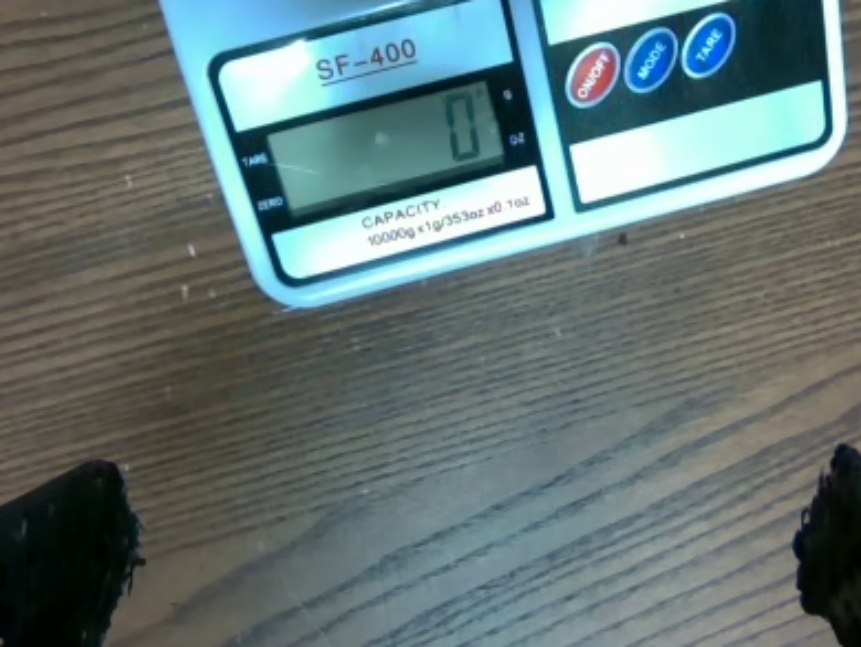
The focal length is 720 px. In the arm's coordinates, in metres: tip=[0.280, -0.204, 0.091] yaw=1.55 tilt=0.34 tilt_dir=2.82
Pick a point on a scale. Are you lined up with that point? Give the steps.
Scale: pixel (508, 38)
Going straight down, the gripper lands at: (442, 329)
Gap right in the image: about 0.013 m
Gap up in the image: about 0.072 m
Image right, in the arm's axes = (cos(yaw), sin(yaw)) = (cos(1.55), sin(1.55)) = (0.021, 1.000)
Image up, in the arm's axes = (-sin(yaw), cos(yaw)) = (-1.000, 0.021)
Move = gap right * image right + gap up * image up = 0.013 * (0.021, 1.000) + 0.072 * (-1.000, 0.021) = (-0.072, 0.015) m
Goal = tip + move = (0.280, -0.204) + (-0.072, 0.015) = (0.208, -0.189) m
Distance to move = sqrt((-0.072)^2 + 0.015^2) = 0.074 m
Lined up (within 0.02 m)? 0.074 >= 0.02, so no
